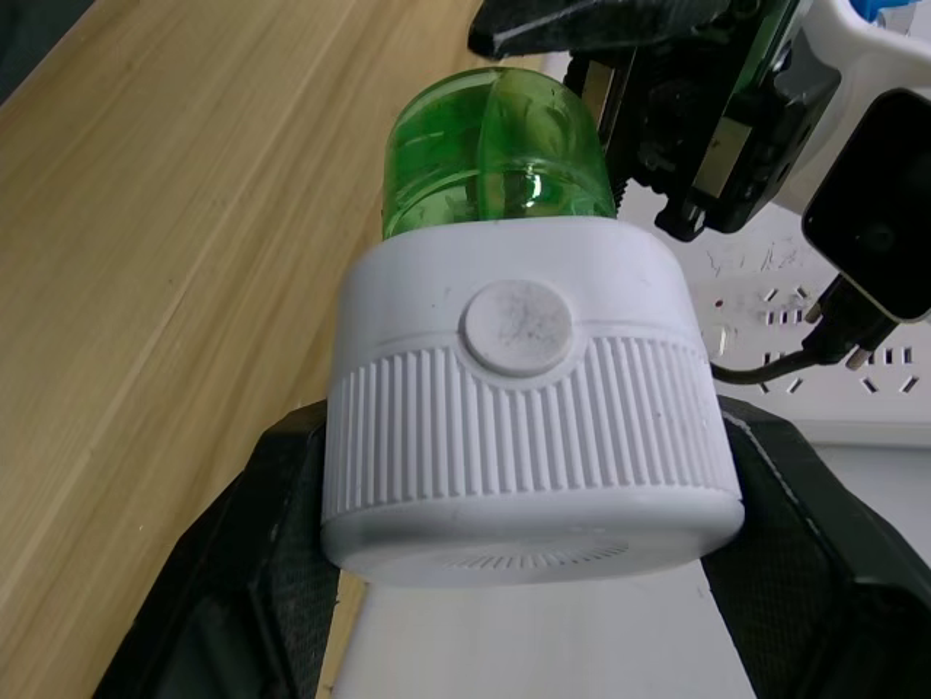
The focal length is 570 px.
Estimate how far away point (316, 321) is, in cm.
34.2
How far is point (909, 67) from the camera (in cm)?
12.6
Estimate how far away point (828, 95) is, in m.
0.128
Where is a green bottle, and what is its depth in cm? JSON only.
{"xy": [496, 144], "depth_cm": 9.4}
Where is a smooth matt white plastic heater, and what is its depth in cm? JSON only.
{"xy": [525, 428], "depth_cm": 6.2}
